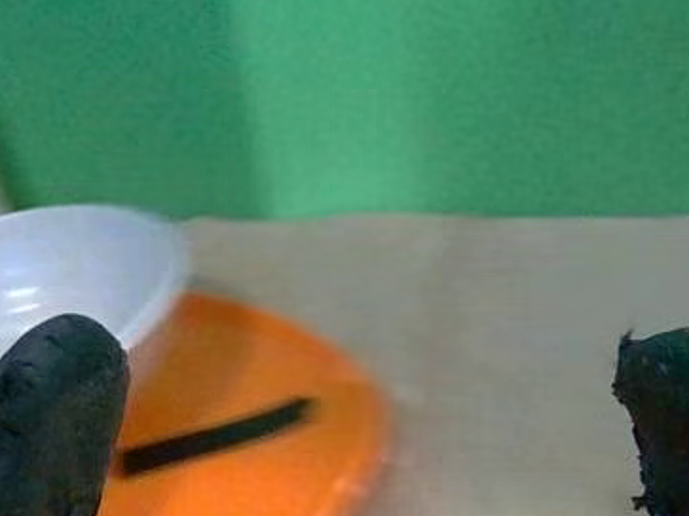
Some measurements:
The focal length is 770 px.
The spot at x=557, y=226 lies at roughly 42.1 centimeters from the camera.
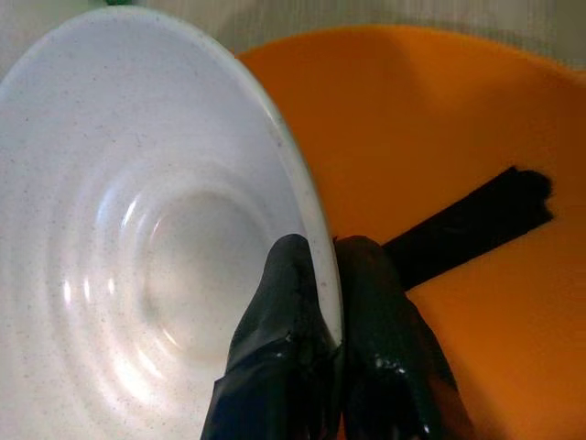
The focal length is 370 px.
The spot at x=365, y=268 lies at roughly 7.2 centimeters from the camera.
